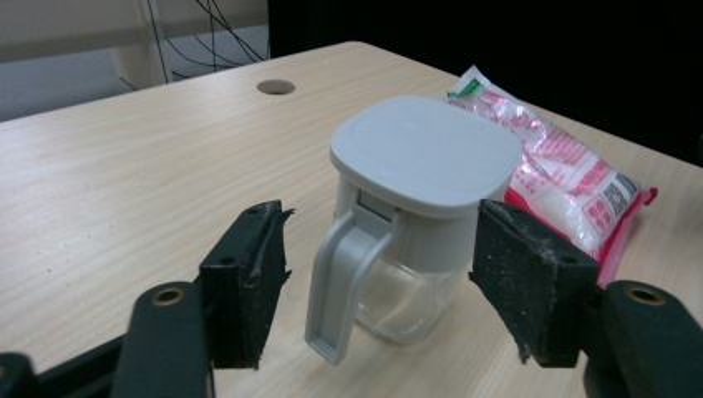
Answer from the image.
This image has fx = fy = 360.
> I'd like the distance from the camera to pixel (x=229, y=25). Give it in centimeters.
Close to 155.2cm.
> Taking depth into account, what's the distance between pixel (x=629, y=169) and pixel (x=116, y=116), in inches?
Estimated: 21.4in.
